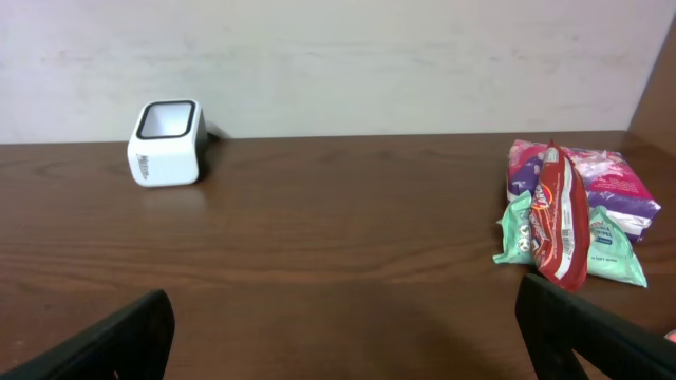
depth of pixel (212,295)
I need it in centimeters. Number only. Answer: 30.8
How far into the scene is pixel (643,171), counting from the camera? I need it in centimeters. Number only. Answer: 49.0
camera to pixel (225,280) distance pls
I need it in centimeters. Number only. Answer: 32.3
